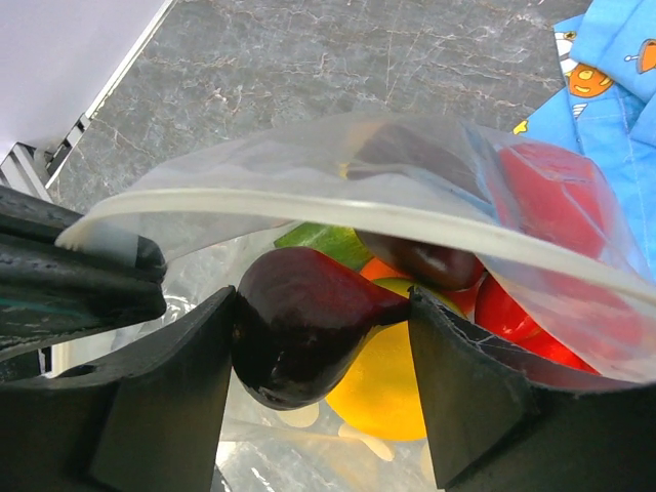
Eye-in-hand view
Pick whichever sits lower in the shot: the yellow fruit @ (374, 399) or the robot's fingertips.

the yellow fruit @ (374, 399)

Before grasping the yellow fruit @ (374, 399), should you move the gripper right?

yes

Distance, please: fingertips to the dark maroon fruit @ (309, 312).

34mm

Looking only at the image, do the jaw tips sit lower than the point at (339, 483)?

no

